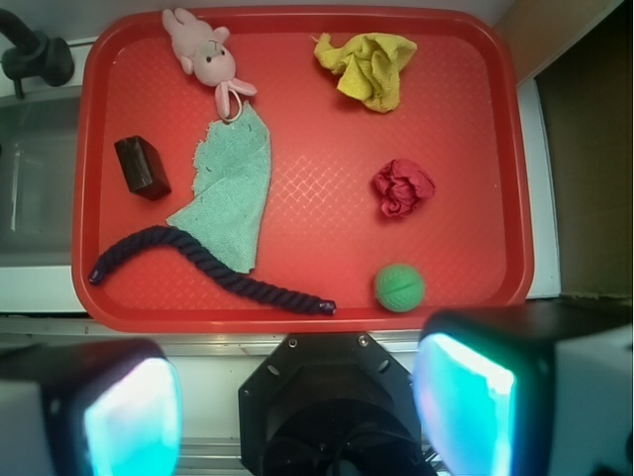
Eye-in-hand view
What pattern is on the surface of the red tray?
A fine diamond-like crosshatch texture
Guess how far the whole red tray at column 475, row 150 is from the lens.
The camera is 29.5 centimeters from the whole red tray at column 475, row 150.
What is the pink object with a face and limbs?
It is a small stuffed animal toy.
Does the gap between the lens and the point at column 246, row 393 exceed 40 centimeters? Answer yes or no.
no
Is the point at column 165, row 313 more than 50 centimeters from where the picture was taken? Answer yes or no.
no
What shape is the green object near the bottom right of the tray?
It is round, like a ball.
